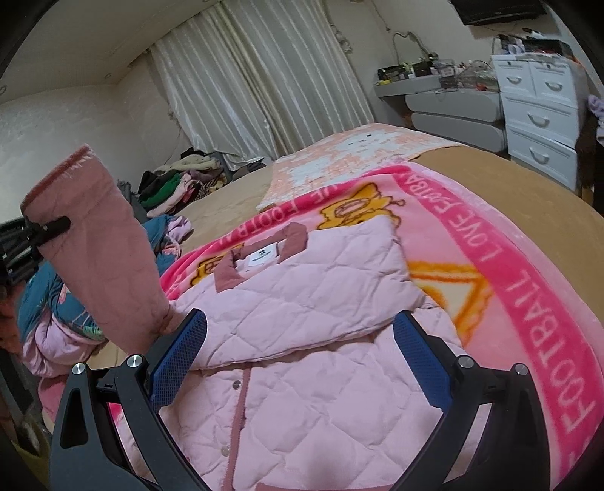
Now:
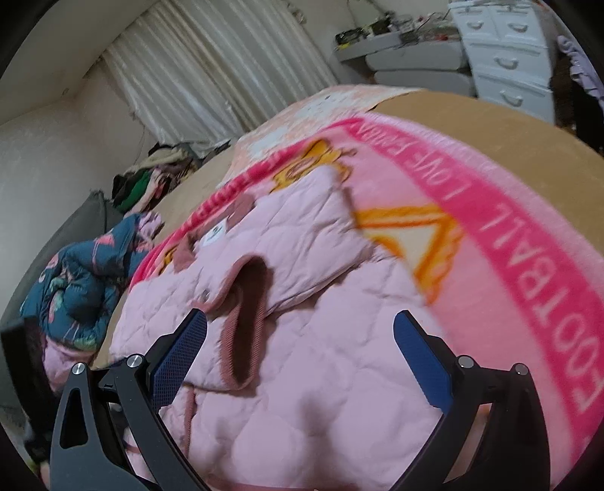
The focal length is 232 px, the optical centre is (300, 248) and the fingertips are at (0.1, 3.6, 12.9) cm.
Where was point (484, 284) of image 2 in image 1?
[504, 334]
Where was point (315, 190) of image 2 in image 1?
[378, 240]
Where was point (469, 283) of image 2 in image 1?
[493, 332]
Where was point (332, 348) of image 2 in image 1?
[390, 375]
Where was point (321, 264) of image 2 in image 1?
[385, 307]
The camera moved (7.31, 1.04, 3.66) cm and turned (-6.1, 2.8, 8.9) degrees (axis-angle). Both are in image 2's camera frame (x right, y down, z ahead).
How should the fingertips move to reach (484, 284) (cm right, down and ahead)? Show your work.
In image 1: (504, 334)
Lens distortion: too large to triangulate
Depth by eye ≈ 15.3 cm
Right of the camera ≈ 16.0 cm
Down from the camera ≈ 3.2 cm
From the fingertips = (right, down, depth) − fingertips = (16.0, 3.2, 15.3) − (0.1, 3.6, 12.9) = (15.9, -0.4, 2.4) cm
Between the fingers? no
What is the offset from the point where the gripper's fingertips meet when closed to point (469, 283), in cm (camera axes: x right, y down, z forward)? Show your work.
In image 1: (493, 332)
Lens distortion: too large to triangulate
Depth by eye ≈ 16.4 cm
Right of the camera ≈ 15.0 cm
Down from the camera ≈ 3.1 cm
From the fingertips = (right, down, depth) − fingertips = (15.0, 3.1, 16.4) − (0.1, 3.6, 12.9) = (14.9, -0.5, 3.5) cm
Between the fingers? no
